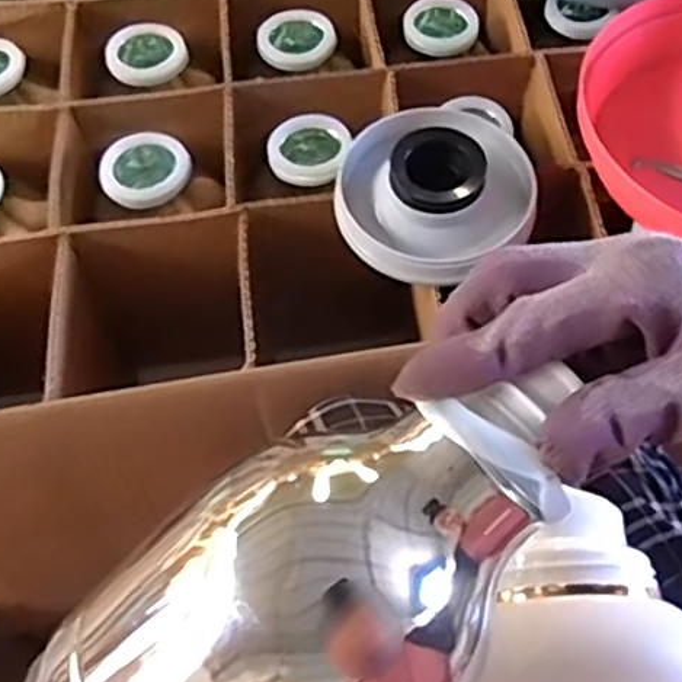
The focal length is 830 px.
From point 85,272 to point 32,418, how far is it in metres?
0.12

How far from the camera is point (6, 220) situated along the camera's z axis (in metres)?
0.59

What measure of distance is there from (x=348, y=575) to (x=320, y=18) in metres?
0.50

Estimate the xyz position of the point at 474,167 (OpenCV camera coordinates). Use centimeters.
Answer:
(8.4, -10.8, 50.3)

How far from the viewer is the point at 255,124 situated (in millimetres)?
631

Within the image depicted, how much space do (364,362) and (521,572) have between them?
0.17 meters

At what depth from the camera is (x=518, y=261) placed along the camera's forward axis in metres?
0.27

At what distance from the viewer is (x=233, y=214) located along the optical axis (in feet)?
1.75

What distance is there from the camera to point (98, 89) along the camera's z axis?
63.1 centimetres

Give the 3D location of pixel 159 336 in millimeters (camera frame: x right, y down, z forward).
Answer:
(-142, -5, 669)

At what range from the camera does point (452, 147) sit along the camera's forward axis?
50.9 cm

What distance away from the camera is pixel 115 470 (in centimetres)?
52.0

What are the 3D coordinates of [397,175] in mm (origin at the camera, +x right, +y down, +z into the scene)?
(36, -102, 495)

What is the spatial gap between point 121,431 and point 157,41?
0.31 meters

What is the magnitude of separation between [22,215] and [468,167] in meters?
0.31

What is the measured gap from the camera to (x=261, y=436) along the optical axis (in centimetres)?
51.0

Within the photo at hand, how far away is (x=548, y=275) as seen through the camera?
0.866 feet
